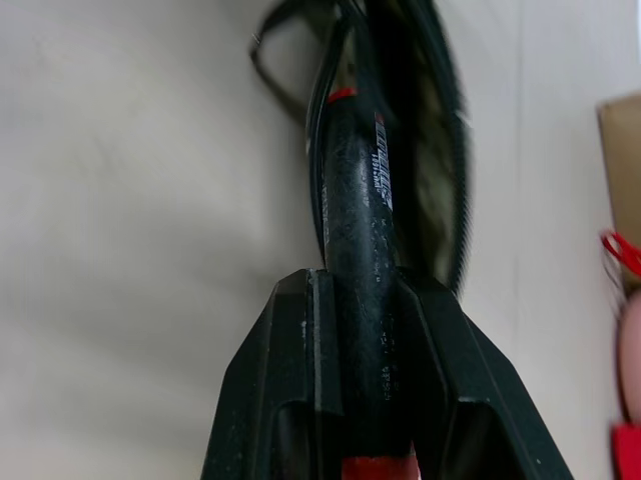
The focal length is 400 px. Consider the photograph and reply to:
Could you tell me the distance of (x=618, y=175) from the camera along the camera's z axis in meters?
0.437

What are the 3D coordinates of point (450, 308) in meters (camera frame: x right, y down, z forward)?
(0.024, 0.012, 0.070)

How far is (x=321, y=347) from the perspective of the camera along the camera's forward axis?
0.214 feet

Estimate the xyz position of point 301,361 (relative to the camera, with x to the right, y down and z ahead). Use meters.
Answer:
(-0.002, 0.019, 0.061)

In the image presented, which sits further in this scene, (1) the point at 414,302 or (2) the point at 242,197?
(2) the point at 242,197

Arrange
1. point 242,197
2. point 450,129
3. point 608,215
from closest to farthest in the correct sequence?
point 450,129 → point 242,197 → point 608,215

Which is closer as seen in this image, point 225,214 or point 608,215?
point 225,214

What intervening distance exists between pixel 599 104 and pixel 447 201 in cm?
53.1

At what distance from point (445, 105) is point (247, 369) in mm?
89

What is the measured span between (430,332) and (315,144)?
66mm

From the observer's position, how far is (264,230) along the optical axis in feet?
0.517

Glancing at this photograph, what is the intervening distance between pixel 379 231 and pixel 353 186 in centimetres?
1.3

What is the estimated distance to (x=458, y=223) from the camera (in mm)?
110

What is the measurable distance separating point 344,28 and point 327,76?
1.6cm

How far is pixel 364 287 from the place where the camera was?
8.1cm

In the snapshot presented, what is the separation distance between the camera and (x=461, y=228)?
110 millimetres

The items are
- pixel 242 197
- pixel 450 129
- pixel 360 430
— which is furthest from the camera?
pixel 242 197

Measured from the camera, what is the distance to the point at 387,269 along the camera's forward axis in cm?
8.5

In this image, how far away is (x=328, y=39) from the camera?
120 millimetres

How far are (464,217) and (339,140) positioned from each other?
41 millimetres

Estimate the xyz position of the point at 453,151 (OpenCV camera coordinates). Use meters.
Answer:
(0.038, -0.025, 0.110)

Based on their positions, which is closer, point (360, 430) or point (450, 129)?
point (360, 430)

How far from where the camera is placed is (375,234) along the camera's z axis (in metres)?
0.089
